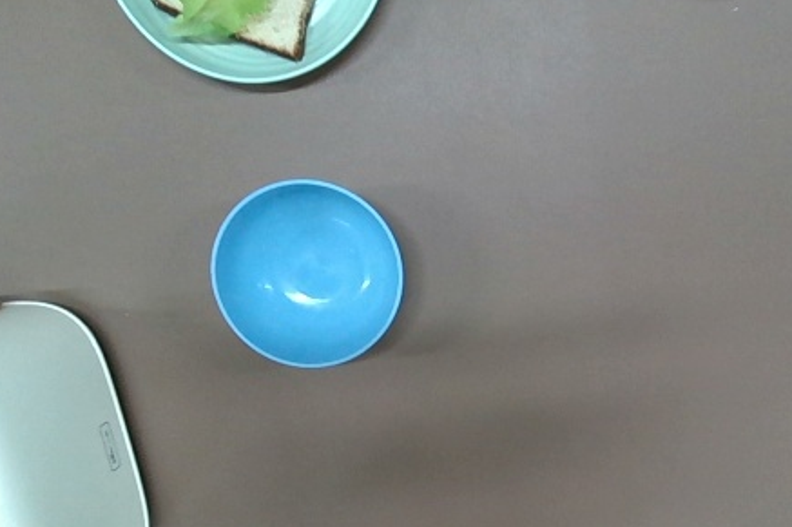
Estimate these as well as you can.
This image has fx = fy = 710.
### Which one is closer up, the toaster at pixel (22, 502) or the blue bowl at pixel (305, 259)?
The toaster is the nearer one.

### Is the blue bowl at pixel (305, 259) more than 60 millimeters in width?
Yes.

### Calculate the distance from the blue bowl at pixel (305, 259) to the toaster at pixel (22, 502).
I get 244 millimeters.

